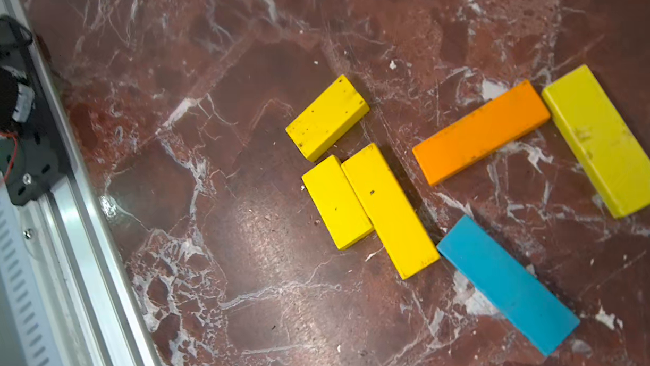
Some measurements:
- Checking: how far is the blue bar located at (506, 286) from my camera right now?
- Approx. 22.8 centimeters.
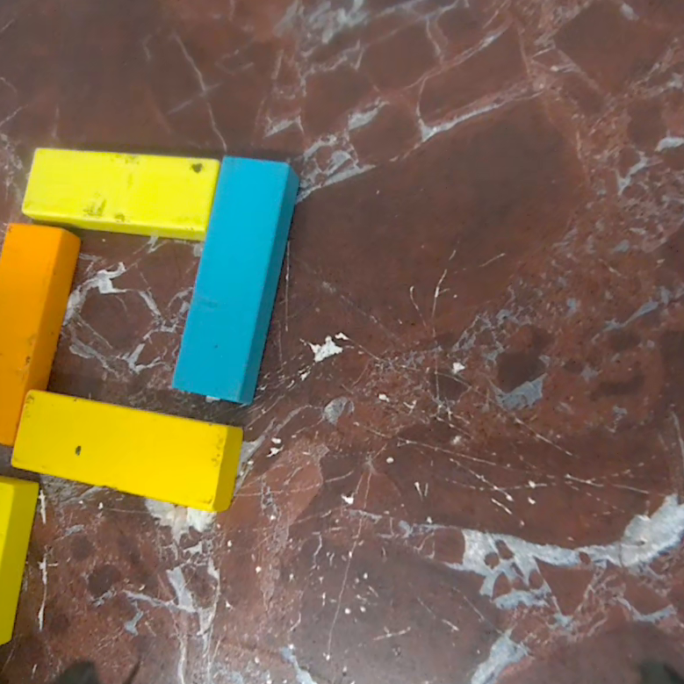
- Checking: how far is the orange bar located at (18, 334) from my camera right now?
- Approx. 25.0 centimeters.
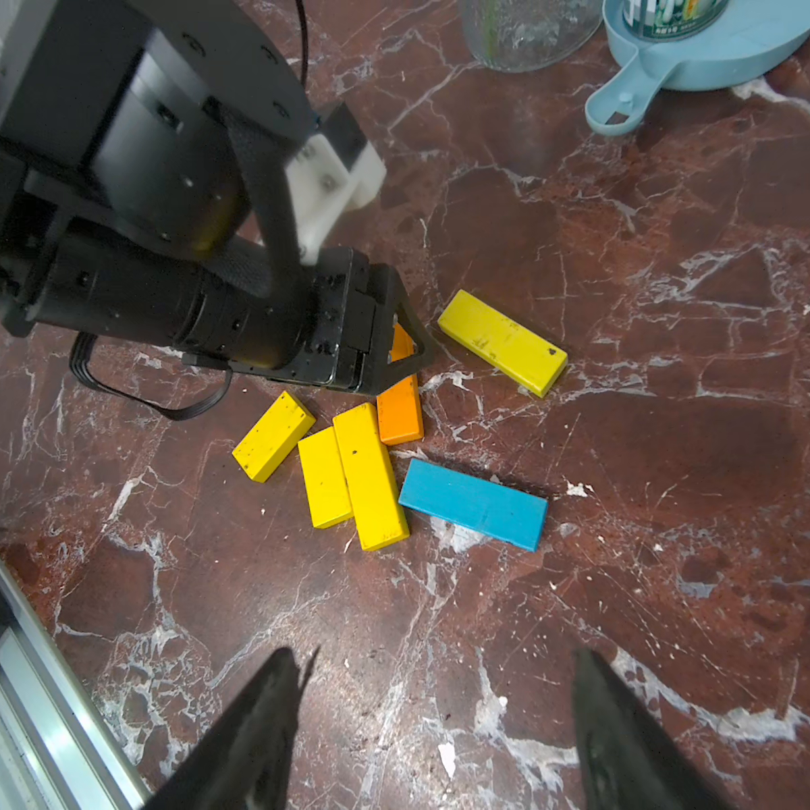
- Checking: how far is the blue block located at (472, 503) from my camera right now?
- Approx. 28.1 centimeters.
